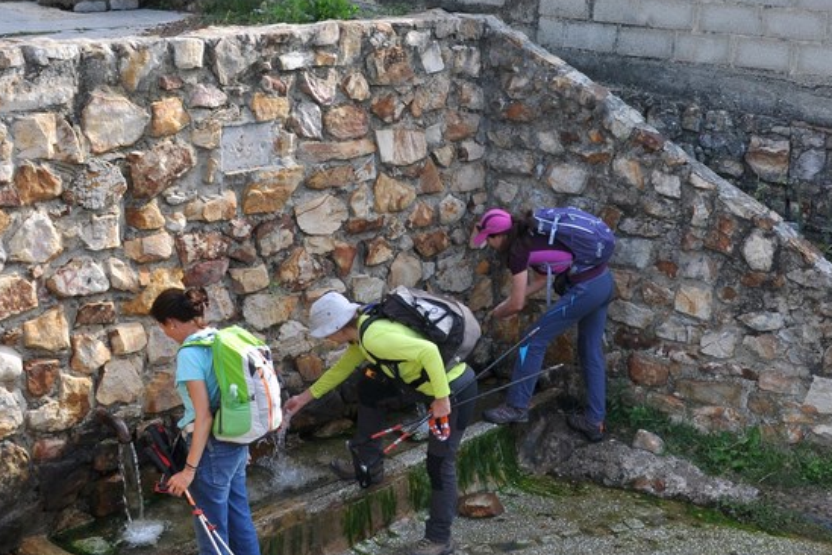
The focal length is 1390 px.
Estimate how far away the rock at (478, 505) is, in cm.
712.1
